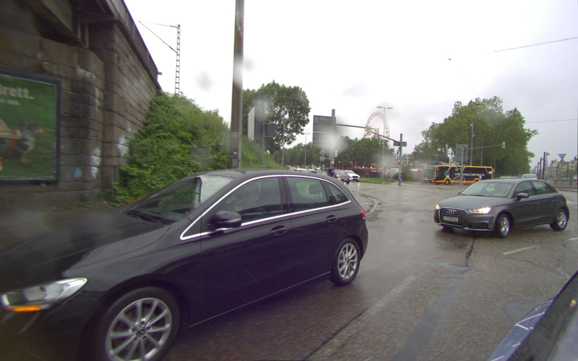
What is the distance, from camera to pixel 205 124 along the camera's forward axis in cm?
1654

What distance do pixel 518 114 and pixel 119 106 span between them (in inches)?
2673

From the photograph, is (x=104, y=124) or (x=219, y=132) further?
(x=219, y=132)

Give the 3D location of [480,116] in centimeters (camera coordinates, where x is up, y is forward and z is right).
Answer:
(1148, 5901, 3853)

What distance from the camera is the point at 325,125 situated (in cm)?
2524

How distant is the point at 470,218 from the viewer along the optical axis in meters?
7.44

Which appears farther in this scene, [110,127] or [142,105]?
[142,105]

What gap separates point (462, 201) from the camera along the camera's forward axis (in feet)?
25.1

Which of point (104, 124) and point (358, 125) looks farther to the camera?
point (358, 125)

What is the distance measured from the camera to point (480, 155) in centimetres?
6048

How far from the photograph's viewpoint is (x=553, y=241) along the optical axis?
673cm

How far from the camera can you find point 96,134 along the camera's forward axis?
9538 millimetres

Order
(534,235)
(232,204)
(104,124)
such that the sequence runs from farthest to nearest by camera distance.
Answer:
(104,124), (534,235), (232,204)

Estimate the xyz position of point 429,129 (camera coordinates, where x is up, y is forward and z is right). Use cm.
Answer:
(989, 6427, 3110)

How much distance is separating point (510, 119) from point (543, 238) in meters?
64.0

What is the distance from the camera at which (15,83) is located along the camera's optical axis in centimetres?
771

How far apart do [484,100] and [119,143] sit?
233ft

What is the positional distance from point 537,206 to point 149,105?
17128mm

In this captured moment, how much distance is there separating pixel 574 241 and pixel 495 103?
68.0 m

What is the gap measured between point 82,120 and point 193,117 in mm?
6351

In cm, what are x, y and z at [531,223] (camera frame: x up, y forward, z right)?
(-114, 764, 630)

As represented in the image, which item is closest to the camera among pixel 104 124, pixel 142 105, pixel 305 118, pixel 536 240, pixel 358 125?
pixel 536 240

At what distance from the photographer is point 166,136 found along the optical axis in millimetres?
14885
